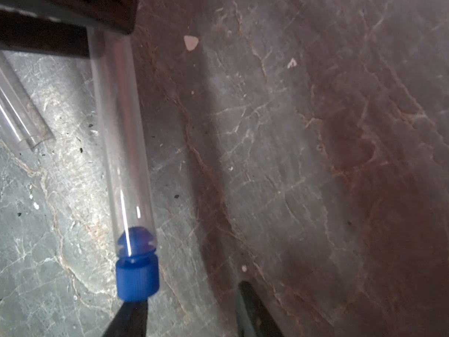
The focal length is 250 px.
How far is the test tube near (109,46) in front of your fingers, counting only the direction they point, in millimeters? -> around 32 mm
hmm, the test tube near (109,46)... left of my hand or right? -> left
camera image wise should i go up or down to be aiming at the test tube near (109,46) -> up
